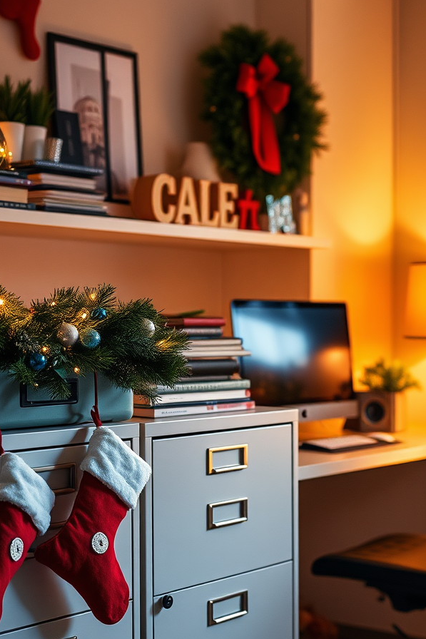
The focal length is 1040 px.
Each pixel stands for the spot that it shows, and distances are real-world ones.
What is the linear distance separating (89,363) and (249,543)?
71 cm

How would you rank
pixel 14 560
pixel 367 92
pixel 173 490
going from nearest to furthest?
pixel 14 560, pixel 173 490, pixel 367 92

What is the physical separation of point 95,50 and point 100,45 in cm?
3

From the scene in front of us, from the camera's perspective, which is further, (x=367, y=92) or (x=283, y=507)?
(x=367, y=92)

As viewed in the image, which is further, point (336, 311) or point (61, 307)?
point (336, 311)

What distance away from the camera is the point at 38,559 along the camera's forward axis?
194 centimetres

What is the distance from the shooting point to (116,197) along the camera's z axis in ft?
10.3

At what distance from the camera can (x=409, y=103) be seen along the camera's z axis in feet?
13.5

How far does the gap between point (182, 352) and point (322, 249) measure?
1.37 metres

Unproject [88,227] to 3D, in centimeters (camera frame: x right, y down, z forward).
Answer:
(-32, -24, 271)

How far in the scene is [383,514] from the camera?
369cm

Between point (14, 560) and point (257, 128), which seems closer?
point (14, 560)

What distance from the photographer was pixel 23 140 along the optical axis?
9.05ft

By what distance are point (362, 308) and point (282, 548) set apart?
1536 mm

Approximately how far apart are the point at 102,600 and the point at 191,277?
1696 millimetres

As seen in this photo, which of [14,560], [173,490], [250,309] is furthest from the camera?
[250,309]

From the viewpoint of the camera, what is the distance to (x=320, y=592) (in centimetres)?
383

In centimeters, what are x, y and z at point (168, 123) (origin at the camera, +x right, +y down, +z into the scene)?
(-14, -63, 339)

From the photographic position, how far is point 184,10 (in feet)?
11.3

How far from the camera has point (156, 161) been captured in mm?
3342

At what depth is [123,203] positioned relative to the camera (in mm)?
3175

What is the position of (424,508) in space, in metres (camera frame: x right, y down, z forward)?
(0.73, 0.66, 3.57)

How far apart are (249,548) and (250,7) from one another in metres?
2.06
